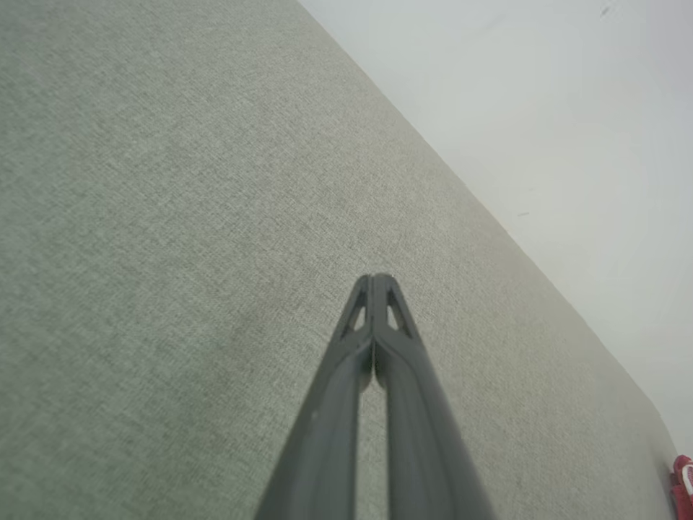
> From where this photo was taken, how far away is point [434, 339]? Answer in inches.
8.4 inches
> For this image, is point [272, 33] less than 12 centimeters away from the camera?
no
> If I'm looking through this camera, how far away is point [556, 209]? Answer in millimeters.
583 millimeters
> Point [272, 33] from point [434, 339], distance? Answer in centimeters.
26.8 centimeters
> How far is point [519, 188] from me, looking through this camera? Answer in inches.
22.8 inches
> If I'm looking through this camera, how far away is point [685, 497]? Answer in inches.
13.1 inches
